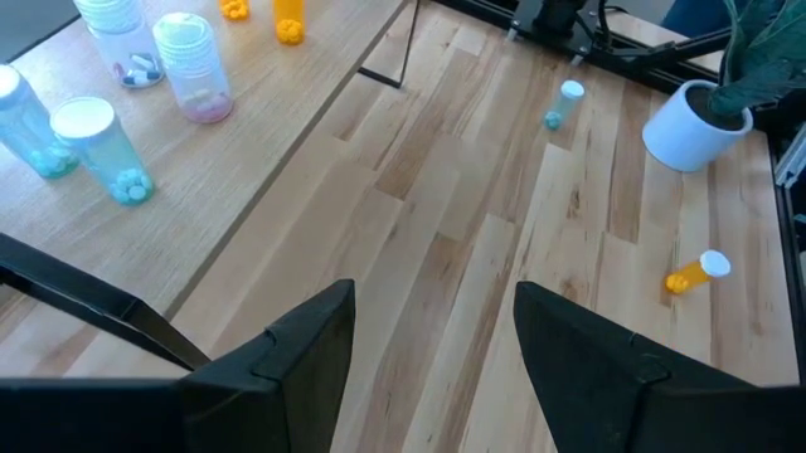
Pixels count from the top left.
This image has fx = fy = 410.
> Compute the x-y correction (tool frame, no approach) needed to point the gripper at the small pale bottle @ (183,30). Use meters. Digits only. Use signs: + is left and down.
[0.140, -0.084]
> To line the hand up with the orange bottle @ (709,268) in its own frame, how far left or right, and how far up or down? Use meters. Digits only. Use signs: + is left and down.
[-0.289, 0.117]
